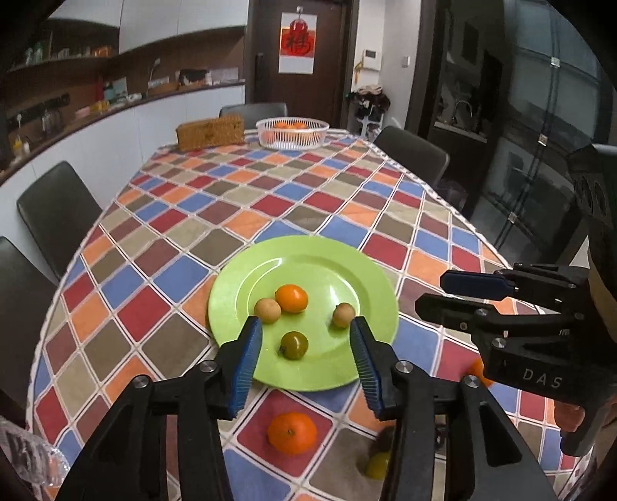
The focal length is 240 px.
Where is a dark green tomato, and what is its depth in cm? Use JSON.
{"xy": [294, 345], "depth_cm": 21.8}
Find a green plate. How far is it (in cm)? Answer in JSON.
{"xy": [370, 285], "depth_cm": 29.4}
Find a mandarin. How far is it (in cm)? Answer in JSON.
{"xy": [292, 432], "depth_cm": 15.3}
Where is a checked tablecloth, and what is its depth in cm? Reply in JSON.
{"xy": [162, 269], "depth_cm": 31.2}
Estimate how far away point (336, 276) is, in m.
0.316
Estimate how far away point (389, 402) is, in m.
0.067
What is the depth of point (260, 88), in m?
1.760
